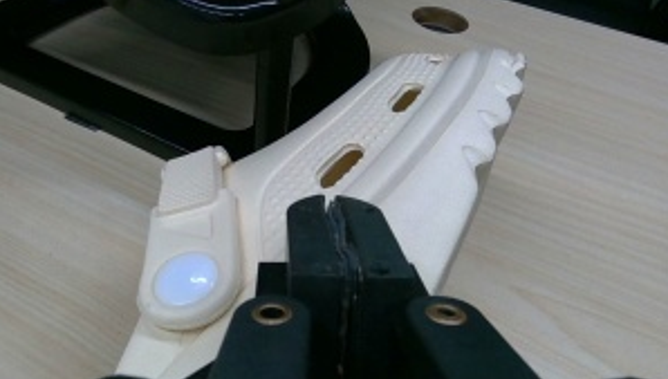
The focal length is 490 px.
Query: Depth reading at the spot at [232, 28]?
Result: about 18.4 cm
Query: Depth reading at the spot at [211, 39]?
Result: about 18.7 cm
Query: Depth reading at the spot at [169, 306]?
Result: about 9.0 cm
